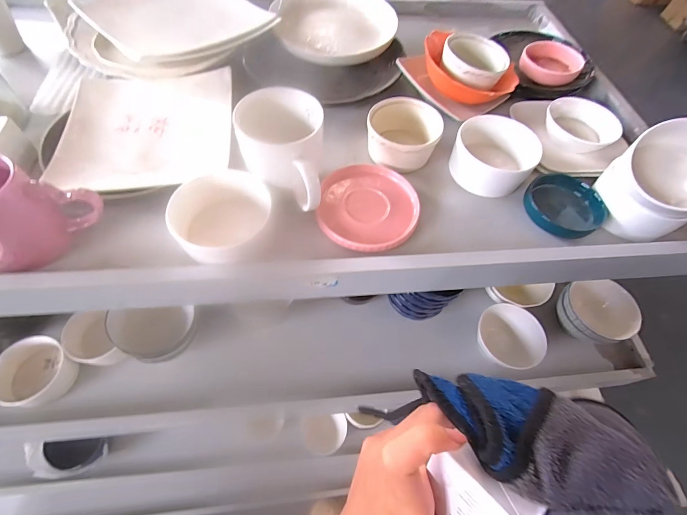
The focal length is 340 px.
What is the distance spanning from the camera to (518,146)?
42.9cm

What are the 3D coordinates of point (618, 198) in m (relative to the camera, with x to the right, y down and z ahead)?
(0.329, -0.070, 0.407)

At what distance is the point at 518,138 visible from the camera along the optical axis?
427 millimetres

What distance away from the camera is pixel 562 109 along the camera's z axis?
1.616 feet

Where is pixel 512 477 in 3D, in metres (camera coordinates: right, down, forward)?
(0.086, 0.112, 0.174)

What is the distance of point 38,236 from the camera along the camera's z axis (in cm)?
33.4

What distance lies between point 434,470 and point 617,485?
89 mm

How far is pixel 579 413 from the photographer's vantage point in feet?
0.640

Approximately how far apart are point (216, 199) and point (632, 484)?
0.385m

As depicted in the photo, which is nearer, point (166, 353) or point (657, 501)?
point (657, 501)

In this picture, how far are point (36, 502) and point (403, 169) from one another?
5.323 ft

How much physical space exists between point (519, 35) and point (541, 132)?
0.249 meters

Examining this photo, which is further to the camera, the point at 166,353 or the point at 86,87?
the point at 166,353

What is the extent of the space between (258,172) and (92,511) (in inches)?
60.68

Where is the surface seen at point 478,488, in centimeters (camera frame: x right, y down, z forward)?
(7.2, 12.3, 18.1)

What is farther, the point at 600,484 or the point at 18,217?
the point at 18,217

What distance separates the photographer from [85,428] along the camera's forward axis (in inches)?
31.04

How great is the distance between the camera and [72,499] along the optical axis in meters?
1.191

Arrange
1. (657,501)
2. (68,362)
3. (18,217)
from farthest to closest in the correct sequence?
(68,362) → (18,217) → (657,501)

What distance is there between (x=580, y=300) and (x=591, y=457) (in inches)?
23.57

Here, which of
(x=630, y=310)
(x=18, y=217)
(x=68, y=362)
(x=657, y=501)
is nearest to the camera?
(x=657, y=501)

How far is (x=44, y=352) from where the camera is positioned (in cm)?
57.3

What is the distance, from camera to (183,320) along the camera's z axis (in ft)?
1.846
